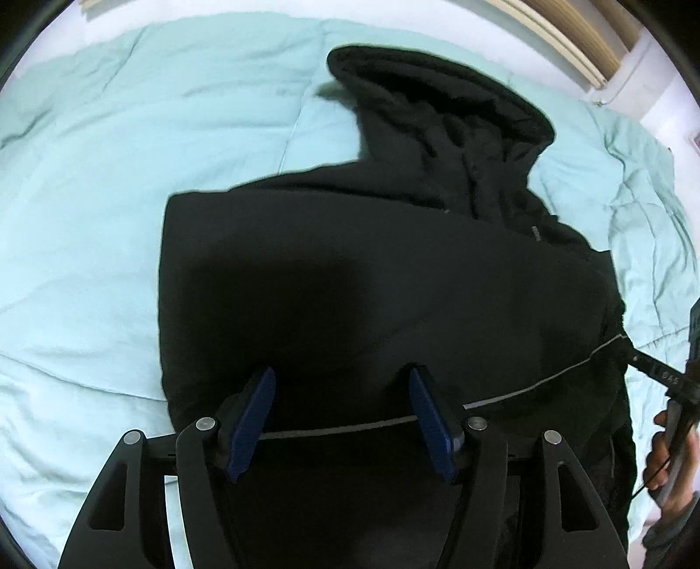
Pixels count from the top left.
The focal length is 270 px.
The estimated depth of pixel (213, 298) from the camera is 11.1 centimetres.
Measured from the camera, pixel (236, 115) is 22.2 centimetres away.
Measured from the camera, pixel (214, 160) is 19.8 centimetres away.
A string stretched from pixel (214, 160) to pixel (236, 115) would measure 7.5 centimetres.
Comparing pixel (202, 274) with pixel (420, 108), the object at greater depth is pixel (420, 108).
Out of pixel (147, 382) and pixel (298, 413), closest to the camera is pixel (298, 413).
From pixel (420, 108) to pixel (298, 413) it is 32.7 centimetres.
